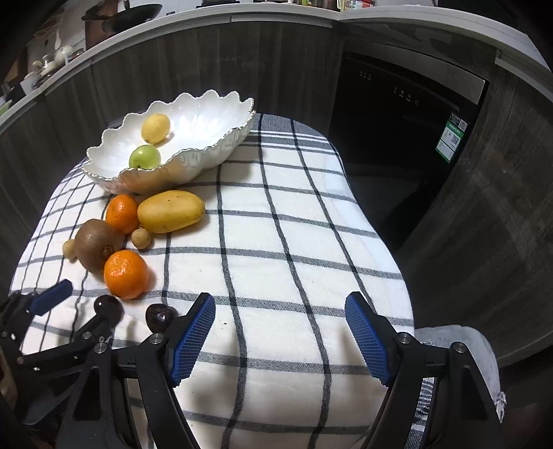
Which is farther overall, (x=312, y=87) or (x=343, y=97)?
(x=312, y=87)

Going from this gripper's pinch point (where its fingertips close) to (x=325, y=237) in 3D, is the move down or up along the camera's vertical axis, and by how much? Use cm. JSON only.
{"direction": "up", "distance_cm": 3.8}

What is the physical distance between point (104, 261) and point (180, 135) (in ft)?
0.927

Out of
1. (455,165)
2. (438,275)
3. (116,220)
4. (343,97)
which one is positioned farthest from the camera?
(343,97)

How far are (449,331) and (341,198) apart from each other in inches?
8.06

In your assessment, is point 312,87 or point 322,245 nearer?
point 322,245

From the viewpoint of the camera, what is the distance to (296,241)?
0.689 feet

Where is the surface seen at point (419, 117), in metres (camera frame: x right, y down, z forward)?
(0.281, -0.243, 0.311)

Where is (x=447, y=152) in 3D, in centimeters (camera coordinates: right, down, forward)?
(29.3, -15.0, 26.3)

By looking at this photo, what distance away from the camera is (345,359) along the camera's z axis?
5.59 inches

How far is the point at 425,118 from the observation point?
0.291 meters

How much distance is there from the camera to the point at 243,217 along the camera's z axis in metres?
0.228

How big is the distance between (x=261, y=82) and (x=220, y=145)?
642 millimetres

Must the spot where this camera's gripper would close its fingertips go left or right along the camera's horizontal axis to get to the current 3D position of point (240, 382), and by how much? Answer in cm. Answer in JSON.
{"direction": "left", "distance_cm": 3.0}

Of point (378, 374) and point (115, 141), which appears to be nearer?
point (378, 374)

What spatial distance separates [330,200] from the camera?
0.251 meters

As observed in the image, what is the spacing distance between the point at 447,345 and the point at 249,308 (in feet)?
0.663

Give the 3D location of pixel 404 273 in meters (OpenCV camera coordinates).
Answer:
(0.300, 0.085, 0.444)

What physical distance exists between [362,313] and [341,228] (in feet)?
0.468

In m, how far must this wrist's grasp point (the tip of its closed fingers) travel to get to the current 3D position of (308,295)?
0.054

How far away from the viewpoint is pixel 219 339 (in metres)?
0.149

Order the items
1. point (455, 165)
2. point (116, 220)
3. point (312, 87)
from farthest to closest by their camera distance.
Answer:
point (312, 87)
point (455, 165)
point (116, 220)

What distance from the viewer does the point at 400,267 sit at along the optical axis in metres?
0.462

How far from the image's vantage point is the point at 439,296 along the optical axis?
1.051 feet

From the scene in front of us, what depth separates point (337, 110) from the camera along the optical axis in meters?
0.685

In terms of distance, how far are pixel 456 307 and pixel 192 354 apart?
0.416 metres

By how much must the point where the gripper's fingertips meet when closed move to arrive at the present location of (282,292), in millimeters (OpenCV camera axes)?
(2, 10, 48)
